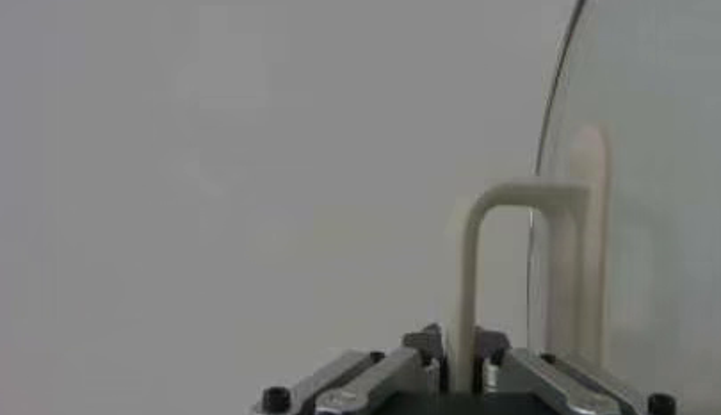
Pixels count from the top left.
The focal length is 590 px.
Q1. For this image, is point column 164, row 155 less than 83cm away from the camera? (yes/no)
A1. yes

Q2. At what distance from the camera does point column 388, row 31 appear, in centimeters?
A2. 49cm

Q3. Please tell me the depth of point column 18, row 79 as seen from the camera. Answer in centimeters.
A3. 56cm

Q4. Estimate the camera's range to point column 194, row 408. Answer in centimeters.
A4. 55cm

Q5. Range to point column 285, row 198, in centimeters?
A5. 51cm

Q6. how far point column 18, row 79 from point column 315, row 134
Answer in centimeters.
A6. 28cm

Q7. how far is point column 164, row 155 from point column 193, row 325 in real life
Answer in centimeters.
A7. 15cm

